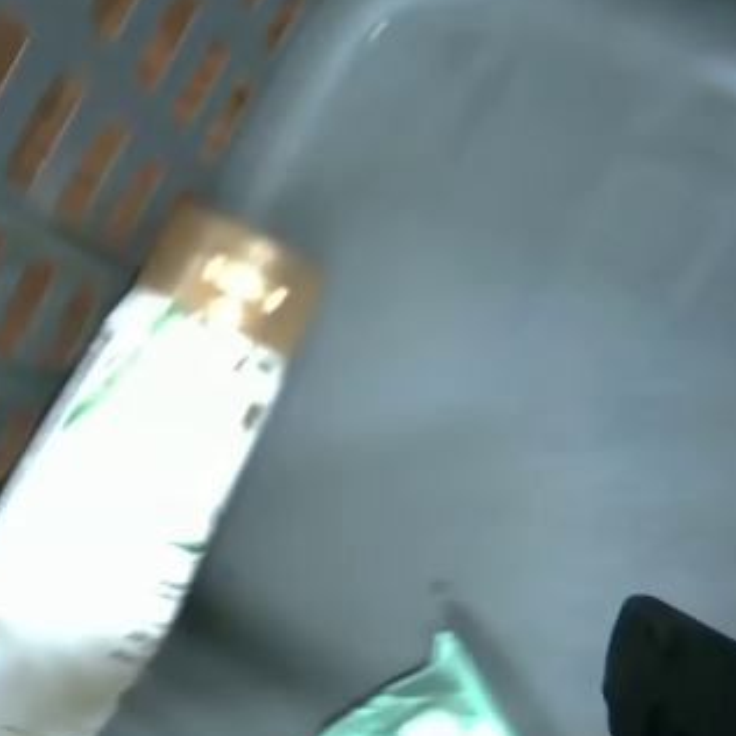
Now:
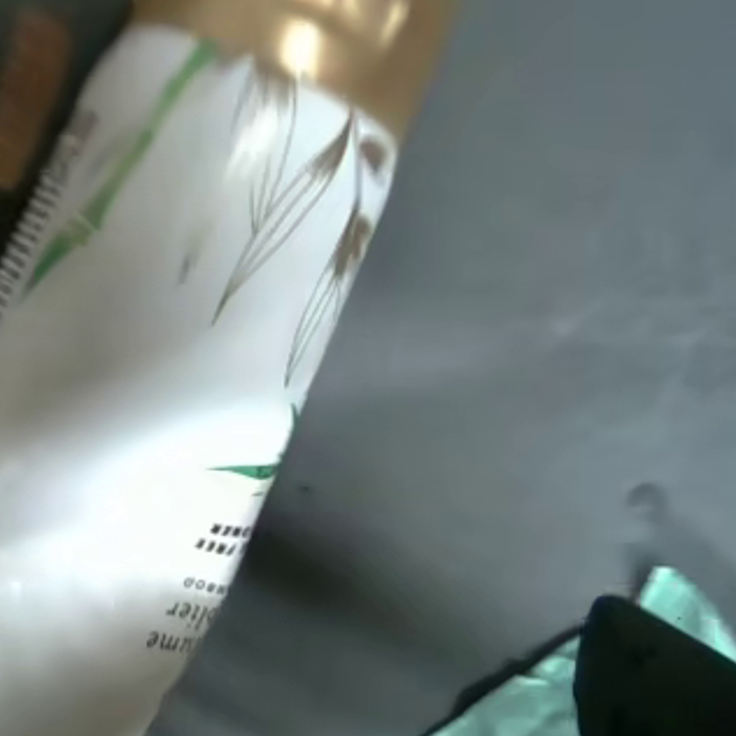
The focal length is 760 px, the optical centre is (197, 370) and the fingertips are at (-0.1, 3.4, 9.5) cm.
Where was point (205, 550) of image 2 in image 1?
[159, 597]
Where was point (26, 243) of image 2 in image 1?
[64, 403]
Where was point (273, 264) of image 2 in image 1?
[205, 424]
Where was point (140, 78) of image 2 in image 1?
[139, 317]
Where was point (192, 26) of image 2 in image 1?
[170, 293]
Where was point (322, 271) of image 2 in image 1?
[236, 430]
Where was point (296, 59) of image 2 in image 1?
[224, 316]
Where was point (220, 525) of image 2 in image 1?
[167, 580]
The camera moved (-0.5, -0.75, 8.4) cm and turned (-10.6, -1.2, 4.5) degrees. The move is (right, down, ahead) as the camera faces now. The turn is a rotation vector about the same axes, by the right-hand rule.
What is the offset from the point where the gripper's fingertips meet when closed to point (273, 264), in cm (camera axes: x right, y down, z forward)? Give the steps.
Same point in image 1: (205, 424)
Lens distortion: small
With the camera's turn undone = (205, 424) rotated by (10.6, 1.2, -4.5) degrees = (220, 282)
Disparity in x = 220 - 273 = -53 px
Pixels from centre = 220 - 197 = 23 px
Depth = (focal length * move right - pixels from centre * move ahead) / disparity = (760 * (-0.5) - 23 * 8.4) / (-53) = (-380 - 193.2) / (-53) = -573.2 / (-53) = 10.8 cm
Right of the camera = (x - centre x) * depth / focal length = (273 - 197) * 10.8 / 760 = 1.1 cm
Down from the camera = (y - centre y) * depth / focal length = (264 - 370) * 10.8 / 760 = -1.5 cm
Offset = (right, down, depth) - fingertips = (1.1, -1.5, 10.8) - (-0.1, 3.4, 9.5) = (1.2, -4.9, 1.3) cm
Between the fingers? no
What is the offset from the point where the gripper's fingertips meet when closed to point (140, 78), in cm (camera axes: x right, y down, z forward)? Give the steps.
Same point in image 1: (139, 317)
Lens distortion: small
With the camera's turn undone = (139, 317) rotated by (10.6, 1.2, -4.5) degrees = (144, 177)
Disparity in y = 177 - 78 = 99 px
Pixels from centre = 177 - 370 = -193 px
Depth = (focal length * move down - pixels from centre * move ahead) / disparity = (760 * (-0.75) - (-193) * 8.4) / 99 = (-570 - (-1621.2)) / 99 = 1051.2 / 99 = 10.6 cm
Right of the camera = (x - centre x) * depth / focal length = (140 - 197) * 10.6 / 760 = -0.8 cm
Down from the camera = (y - centre y) * depth / focal length = (78 - 370) * 10.6 / 760 = -4.1 cm
Offset = (right, down, depth) - fingertips = (-0.8, -4.1, 10.6) - (-0.1, 3.4, 9.5) = (-0.7, -7.5, 1.1) cm
Between the fingers? no
